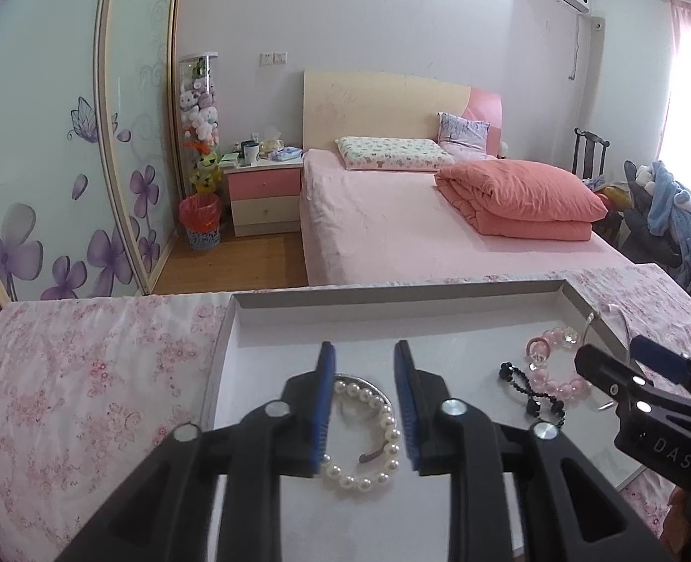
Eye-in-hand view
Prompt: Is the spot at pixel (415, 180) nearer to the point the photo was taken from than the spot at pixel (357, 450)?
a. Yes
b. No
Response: b.

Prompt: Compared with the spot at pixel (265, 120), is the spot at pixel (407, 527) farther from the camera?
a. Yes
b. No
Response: b.

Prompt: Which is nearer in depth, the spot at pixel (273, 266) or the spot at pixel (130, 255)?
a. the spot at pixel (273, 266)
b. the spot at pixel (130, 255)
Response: b.

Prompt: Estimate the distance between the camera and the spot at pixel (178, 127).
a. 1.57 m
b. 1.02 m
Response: a.

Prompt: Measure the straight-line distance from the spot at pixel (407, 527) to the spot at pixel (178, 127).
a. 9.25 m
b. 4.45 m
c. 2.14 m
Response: c.

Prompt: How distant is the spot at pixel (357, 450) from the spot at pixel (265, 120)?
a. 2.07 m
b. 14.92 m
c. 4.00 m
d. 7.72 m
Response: a.

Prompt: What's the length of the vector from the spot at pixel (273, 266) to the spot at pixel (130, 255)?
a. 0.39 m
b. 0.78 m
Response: b.

